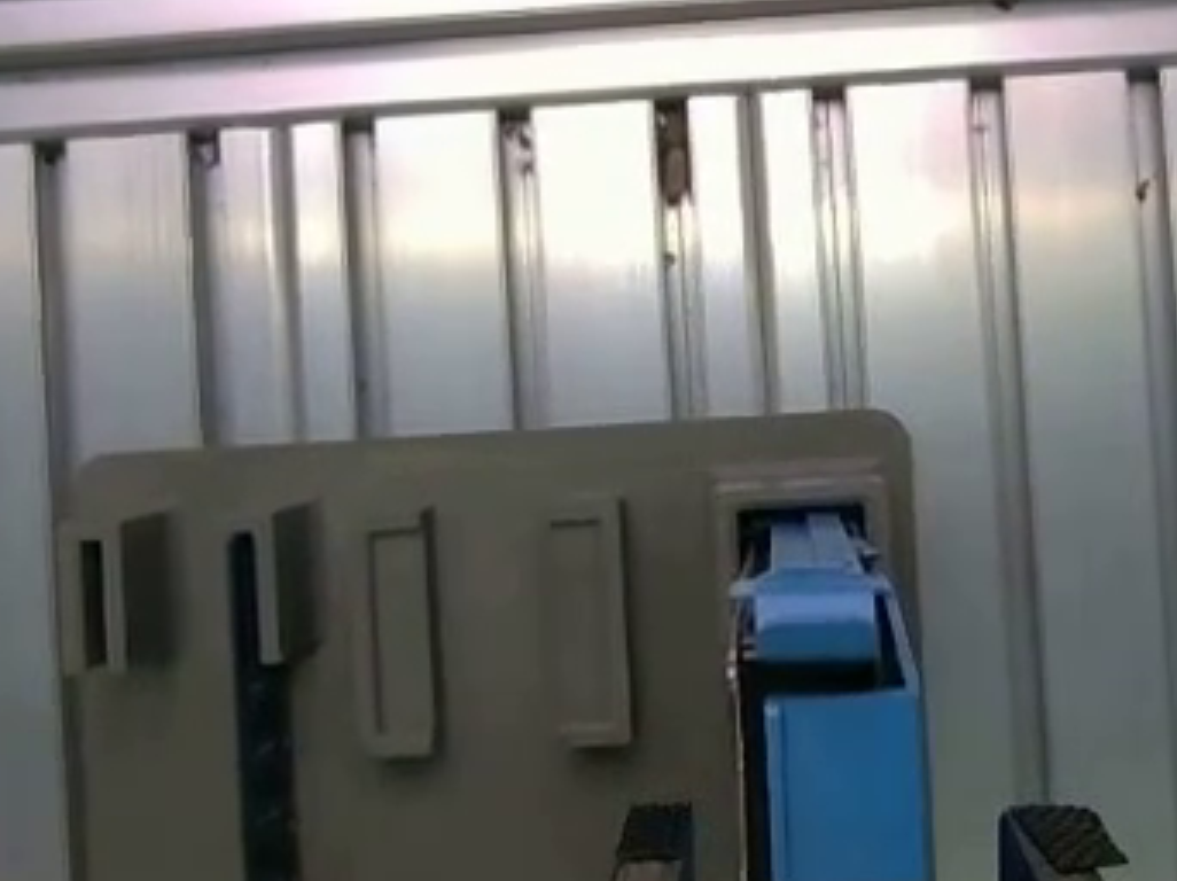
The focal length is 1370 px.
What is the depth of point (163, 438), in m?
0.345
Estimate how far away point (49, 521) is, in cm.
34.5
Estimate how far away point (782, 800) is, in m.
0.182
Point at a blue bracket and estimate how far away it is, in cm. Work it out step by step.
Position in the image: (827, 655)
Edge pixels: (763, 714), (917, 693)
Size in the image = √((917 - 763)² + (714 - 693)²) = 155 px
True size ≈ 2.1 cm
Depth = focal length · true size / size in the image = 1370 · 2.1 / 155 = 18.6 cm
